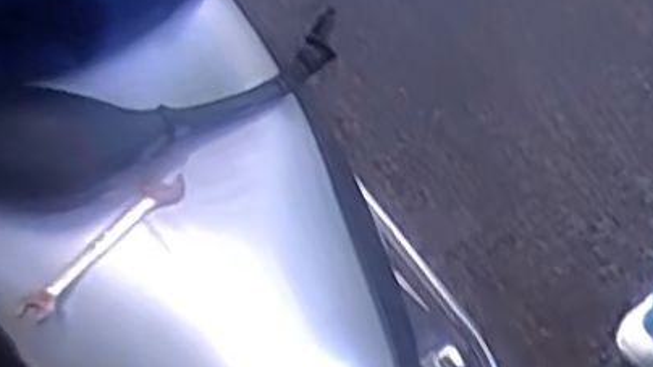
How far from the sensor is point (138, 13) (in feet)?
2.532

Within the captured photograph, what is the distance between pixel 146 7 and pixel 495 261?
0.844 m

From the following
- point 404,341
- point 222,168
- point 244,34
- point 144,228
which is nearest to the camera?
point 144,228

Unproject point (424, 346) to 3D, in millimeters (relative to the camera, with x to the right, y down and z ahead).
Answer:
(92, 154, 985)

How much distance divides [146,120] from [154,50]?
77 mm

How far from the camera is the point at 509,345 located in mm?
1499

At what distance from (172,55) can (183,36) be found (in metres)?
0.018

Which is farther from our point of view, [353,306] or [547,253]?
[547,253]

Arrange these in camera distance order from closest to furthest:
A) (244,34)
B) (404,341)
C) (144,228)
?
(144,228) < (244,34) < (404,341)

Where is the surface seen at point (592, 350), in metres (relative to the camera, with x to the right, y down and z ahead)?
(0.379, 0.237, 1.484)

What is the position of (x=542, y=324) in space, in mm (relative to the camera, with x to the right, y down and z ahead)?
(314, 204, 1513)

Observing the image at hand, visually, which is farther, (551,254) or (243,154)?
(551,254)

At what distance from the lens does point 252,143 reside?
0.797m

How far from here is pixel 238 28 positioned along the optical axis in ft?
2.824

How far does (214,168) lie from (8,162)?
0.152 metres

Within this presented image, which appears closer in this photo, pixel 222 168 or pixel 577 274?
pixel 222 168

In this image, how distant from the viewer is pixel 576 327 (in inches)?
59.16

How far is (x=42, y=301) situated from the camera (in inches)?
26.39

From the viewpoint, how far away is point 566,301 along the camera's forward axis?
150.9 cm

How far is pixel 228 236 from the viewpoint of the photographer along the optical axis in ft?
2.728

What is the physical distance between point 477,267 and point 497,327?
0.098 meters

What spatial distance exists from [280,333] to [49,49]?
0.314 meters

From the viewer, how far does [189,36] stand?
823 mm
